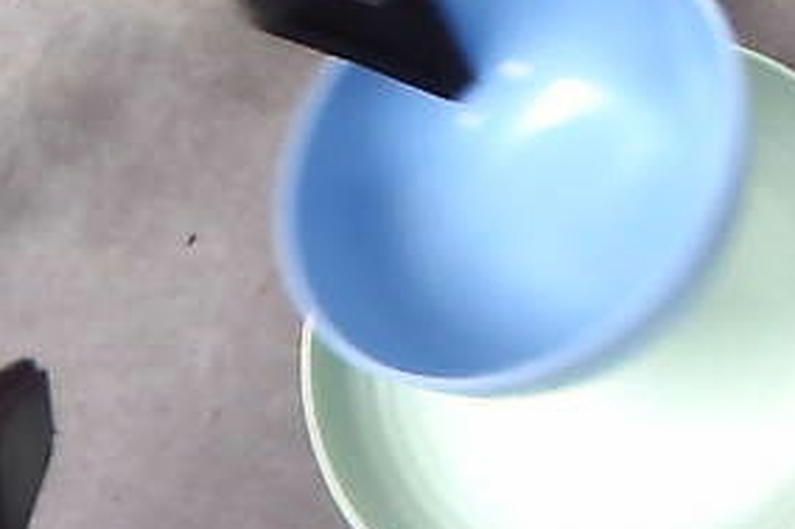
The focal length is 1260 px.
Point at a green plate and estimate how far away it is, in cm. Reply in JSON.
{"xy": [611, 505], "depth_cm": 38.5}
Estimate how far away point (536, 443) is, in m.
0.401
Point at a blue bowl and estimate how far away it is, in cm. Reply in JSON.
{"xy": [494, 239], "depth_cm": 36.1}
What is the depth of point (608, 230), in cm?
34.9
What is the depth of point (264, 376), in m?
0.450
